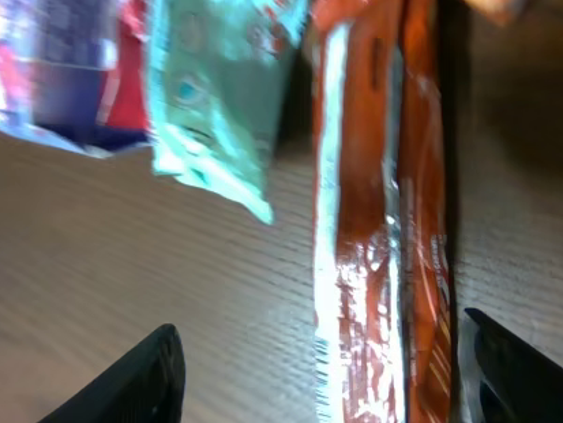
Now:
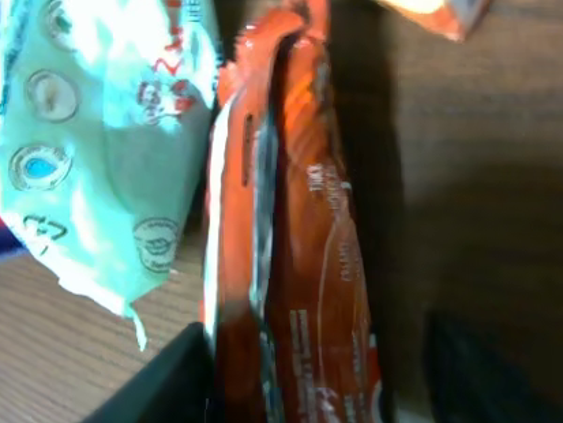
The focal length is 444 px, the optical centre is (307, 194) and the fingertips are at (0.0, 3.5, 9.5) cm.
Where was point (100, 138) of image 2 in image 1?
[220, 68]
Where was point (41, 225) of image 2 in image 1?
[196, 134]
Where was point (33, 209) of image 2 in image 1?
[187, 122]
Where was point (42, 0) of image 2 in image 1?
out of view
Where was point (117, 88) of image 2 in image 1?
[235, 29]
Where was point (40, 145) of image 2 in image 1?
[185, 72]
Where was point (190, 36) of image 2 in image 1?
out of view
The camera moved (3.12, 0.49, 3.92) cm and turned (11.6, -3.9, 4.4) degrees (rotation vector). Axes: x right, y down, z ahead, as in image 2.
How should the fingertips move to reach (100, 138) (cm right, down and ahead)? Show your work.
In image 1: (220, 68)
Lens distortion: small
With the camera's turn undone = (220, 68) rotated by (-11.6, 3.9, -4.4) degrees = (248, 167)
Shift in x = 248 − 100 = 148 px
Pixels from centre = 248 − 307 = -59 px
Depth = (focal length × move right − pixels from centre × move ahead) / shift = (444 × 3.12 − (-59) × 3.92) / 148 = (1385.28 − (-231.28)) / 148 = 1616.56 / 148 = 10.9 cm
Right of the camera = (x − centre x) × depth / focal length = (100 − 307) × 10.9 / 444 = -5.1 cm
Down from the camera = (y − centre y) × depth / focal length = (138 − 194) × 10.9 / 444 = -1.4 cm
Offset = (right, down, depth) − fingertips = (-5.1, -1.4, 10.9) − (0.0, 3.5, 9.5) = (-5.1, -4.9, 1.4) cm
If I closed now, would that point be between the fingertips? no
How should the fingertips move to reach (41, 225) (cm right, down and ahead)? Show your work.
In image 1: (196, 134)
Lens distortion: small
With the camera's turn undone = (196, 134) rotated by (-11.6, 3.9, -4.4) degrees = (227, 232)
Shift in x = 227 − 41 = 186 px
Pixels from centre = 227 − 307 = -80 px
Depth = (focal length × move right − pixels from centre × move ahead) / shift = (444 × 3.12 − (-80) × 3.92) / 186 = (1385.28 − (-313.6)) / 186 = 1698.88 / 186 = 9.1 cm
Right of the camera = (x − centre x) × depth / focal length = (41 − 307) × 9.1 / 444 = -5.5 cm
Down from the camera = (y − centre y) × depth / focal length = (225 − 194) × 9.1 / 444 = 0.6 cm
Offset = (right, down, depth) − fingertips = (-5.5, 0.6, 9.1) − (0.0, 3.5, 9.5) = (-5.5, -2.9, -0.4) cm
If I closed now, would that point be between the fingertips? no
